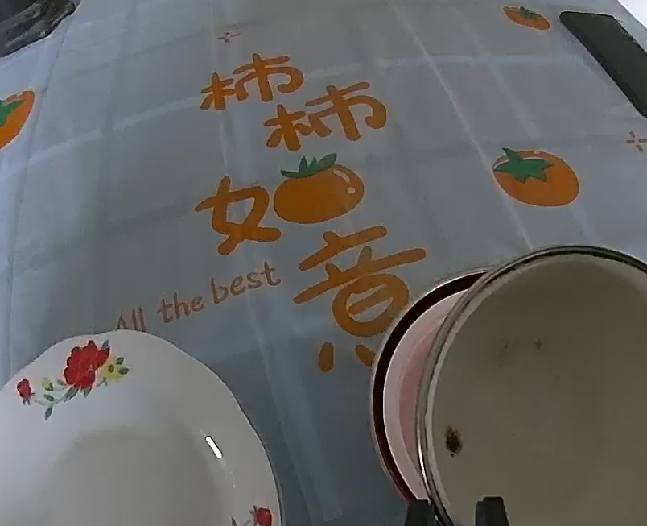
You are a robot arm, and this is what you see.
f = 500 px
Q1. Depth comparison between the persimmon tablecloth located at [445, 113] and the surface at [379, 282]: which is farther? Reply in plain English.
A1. The persimmon tablecloth located at [445, 113] is more distant.

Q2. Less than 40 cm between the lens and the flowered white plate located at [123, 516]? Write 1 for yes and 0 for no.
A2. 1

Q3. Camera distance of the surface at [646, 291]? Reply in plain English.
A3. Approximately 13 cm.

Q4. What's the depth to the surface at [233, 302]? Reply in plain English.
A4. It's about 28 cm away.

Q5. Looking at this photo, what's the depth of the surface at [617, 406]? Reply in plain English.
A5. The camera is 15 cm from the surface at [617, 406].

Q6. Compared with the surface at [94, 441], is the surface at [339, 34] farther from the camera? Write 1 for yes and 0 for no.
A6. 1

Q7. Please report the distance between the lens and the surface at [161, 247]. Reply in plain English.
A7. I'd say 30 cm.

